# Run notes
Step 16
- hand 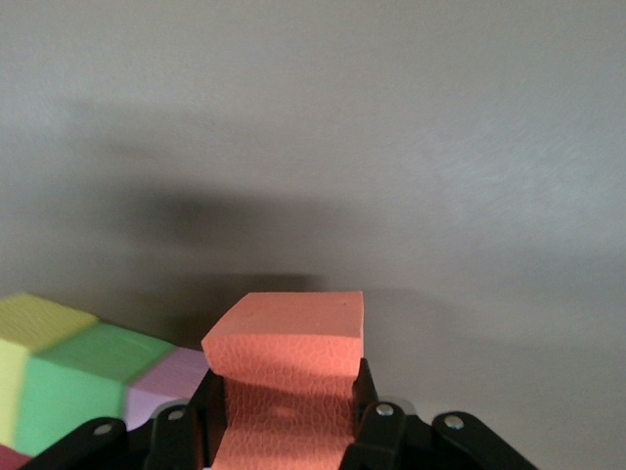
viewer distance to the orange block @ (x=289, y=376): 14 cm
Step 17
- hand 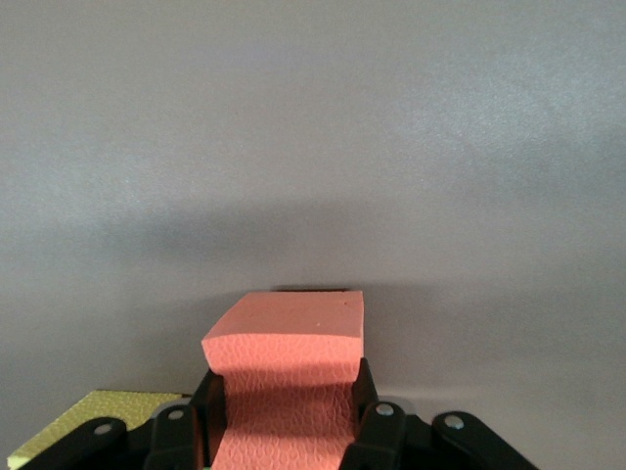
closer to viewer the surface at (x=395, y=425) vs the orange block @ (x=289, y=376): The surface at (x=395, y=425)
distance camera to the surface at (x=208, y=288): 21 cm
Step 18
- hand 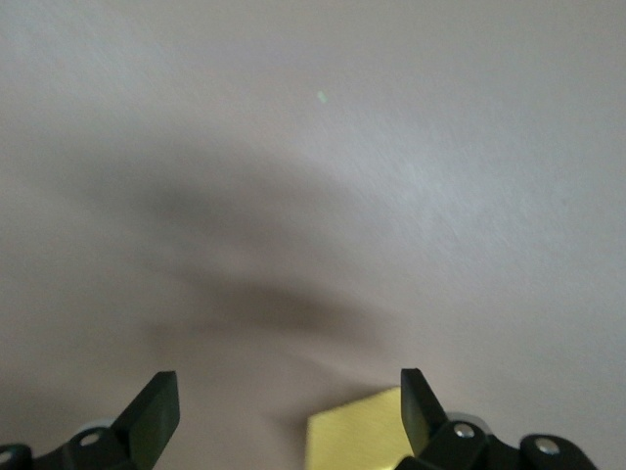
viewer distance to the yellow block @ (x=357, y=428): 20 cm
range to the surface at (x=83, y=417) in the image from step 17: 20 cm
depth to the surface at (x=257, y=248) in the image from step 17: 20 cm
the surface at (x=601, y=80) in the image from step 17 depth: 18 cm
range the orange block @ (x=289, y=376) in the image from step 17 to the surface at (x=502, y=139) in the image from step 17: 15 cm
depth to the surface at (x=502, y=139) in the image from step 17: 18 cm
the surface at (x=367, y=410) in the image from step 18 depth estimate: 21 cm
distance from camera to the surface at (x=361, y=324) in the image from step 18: 22 cm
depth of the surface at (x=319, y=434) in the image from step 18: 21 cm
